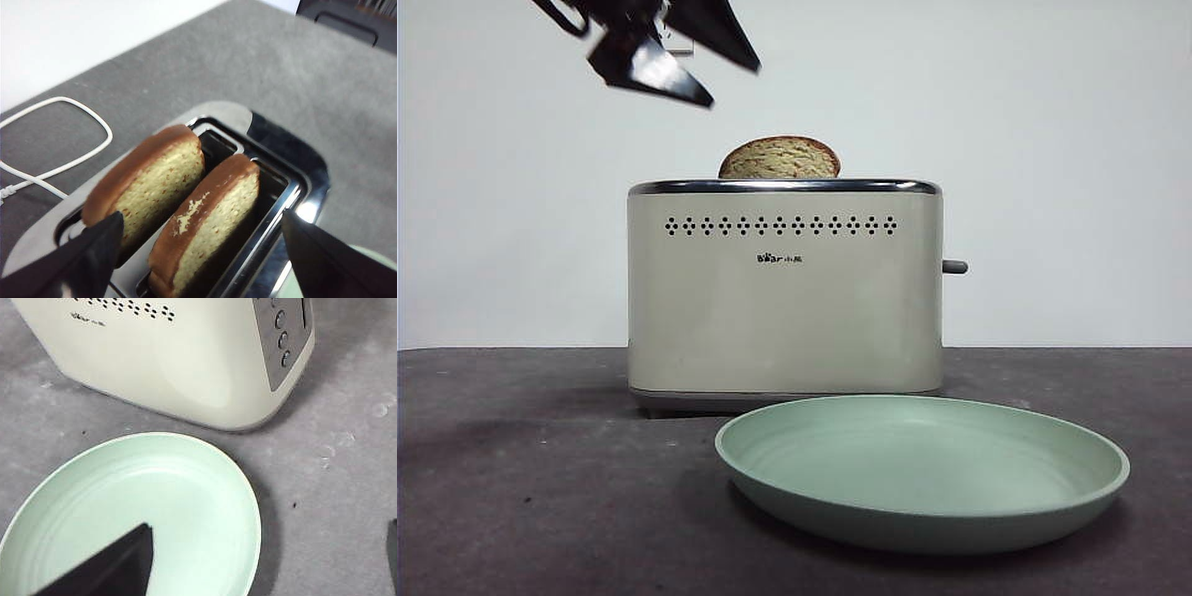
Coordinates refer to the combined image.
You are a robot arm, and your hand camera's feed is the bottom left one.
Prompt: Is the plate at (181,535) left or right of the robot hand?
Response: left

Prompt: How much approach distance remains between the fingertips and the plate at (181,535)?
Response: 0.215 m

